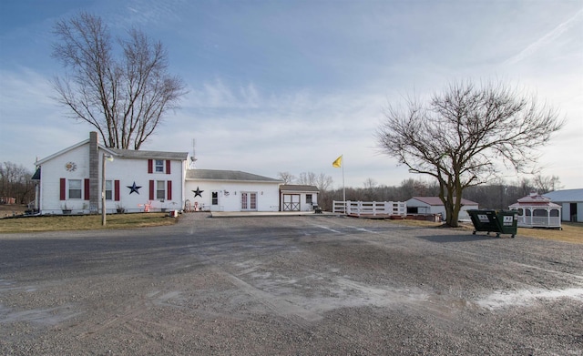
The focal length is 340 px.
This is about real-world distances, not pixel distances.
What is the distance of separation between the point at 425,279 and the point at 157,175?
79.1 feet

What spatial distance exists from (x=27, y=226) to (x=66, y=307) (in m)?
15.8

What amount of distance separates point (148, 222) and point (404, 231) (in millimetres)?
13294

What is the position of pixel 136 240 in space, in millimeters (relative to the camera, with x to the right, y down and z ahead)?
(-5407, 2188, 11812)

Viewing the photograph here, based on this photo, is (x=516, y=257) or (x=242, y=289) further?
(x=516, y=257)

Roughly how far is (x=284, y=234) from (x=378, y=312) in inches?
369

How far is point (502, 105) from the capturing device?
1711cm

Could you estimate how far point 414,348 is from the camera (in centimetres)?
344

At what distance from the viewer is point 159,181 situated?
2669 cm

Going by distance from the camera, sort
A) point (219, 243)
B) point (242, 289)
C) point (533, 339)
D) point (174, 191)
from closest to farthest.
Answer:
point (533, 339) < point (242, 289) < point (219, 243) < point (174, 191)

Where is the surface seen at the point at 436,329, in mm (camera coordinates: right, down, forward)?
(1700, 1769, 3969)

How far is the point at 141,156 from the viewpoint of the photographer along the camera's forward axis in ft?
85.6

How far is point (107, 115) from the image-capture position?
33.5 m

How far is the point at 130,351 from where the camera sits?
11.0 feet

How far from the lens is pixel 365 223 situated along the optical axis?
777 inches

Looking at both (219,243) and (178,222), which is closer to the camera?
(219,243)

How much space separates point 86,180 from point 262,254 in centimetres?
2126

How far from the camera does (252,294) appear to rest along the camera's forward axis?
545 cm

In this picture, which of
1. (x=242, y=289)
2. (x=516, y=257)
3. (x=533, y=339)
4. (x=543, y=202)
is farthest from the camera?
(x=543, y=202)

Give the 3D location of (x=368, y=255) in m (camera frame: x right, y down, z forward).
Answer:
(2.04, 2.06, 9.01)

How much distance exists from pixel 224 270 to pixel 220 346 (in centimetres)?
377

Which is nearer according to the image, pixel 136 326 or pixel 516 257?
pixel 136 326

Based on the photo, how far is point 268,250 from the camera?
978cm
